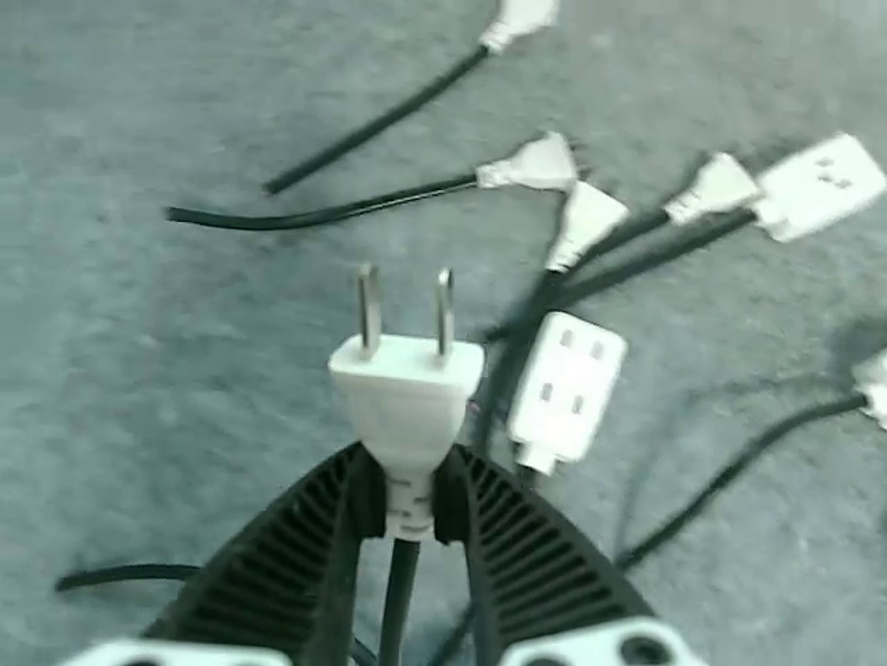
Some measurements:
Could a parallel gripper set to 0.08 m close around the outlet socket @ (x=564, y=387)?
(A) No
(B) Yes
(B)

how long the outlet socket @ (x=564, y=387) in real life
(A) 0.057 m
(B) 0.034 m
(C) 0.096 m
(A)

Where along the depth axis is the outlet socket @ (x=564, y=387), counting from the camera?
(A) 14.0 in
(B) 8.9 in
(B)

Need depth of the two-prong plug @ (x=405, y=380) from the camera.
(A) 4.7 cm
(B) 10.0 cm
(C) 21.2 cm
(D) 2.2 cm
(B)

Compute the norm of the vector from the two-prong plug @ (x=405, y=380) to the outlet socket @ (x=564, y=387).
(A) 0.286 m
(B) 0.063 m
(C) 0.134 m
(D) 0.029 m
(C)

